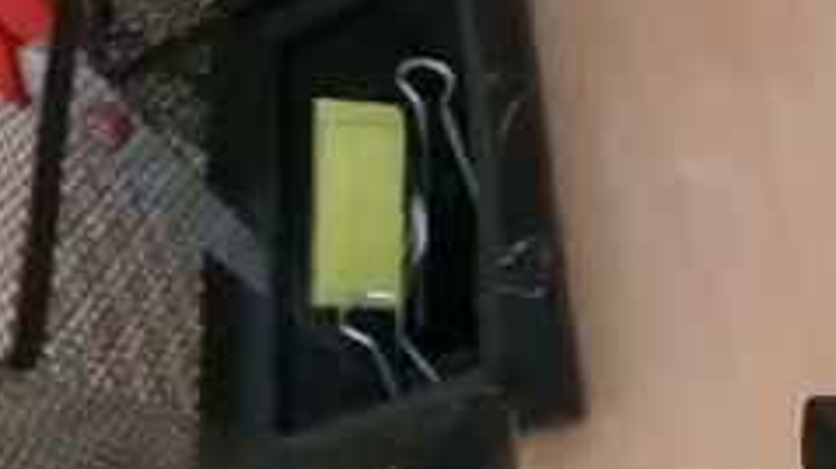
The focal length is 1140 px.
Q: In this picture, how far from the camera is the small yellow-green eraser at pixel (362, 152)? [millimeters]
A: 263 millimeters
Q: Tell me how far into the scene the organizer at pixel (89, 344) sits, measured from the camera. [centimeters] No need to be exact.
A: 21 centimeters
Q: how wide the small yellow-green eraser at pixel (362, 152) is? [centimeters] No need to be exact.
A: 2 centimeters
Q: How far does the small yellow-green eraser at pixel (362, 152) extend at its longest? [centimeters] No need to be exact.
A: 5 centimeters
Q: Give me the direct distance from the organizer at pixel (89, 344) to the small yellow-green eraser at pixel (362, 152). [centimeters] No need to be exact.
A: 8 centimeters
